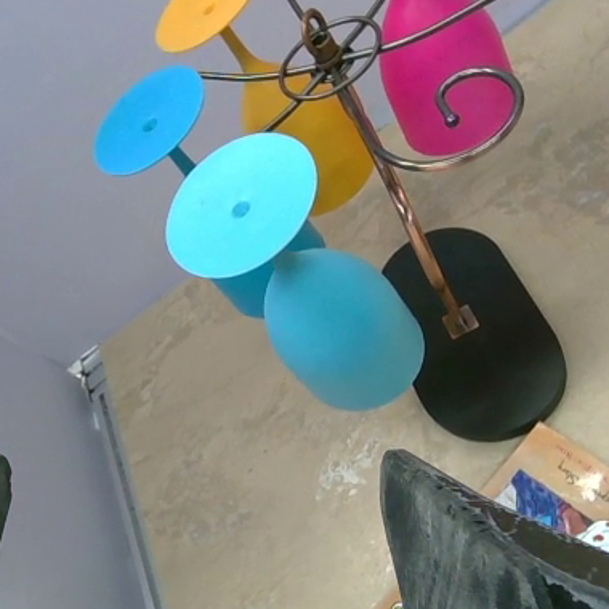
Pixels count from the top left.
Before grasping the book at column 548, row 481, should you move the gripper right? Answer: yes
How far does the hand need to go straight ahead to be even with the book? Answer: About 16.3 cm, forward only.
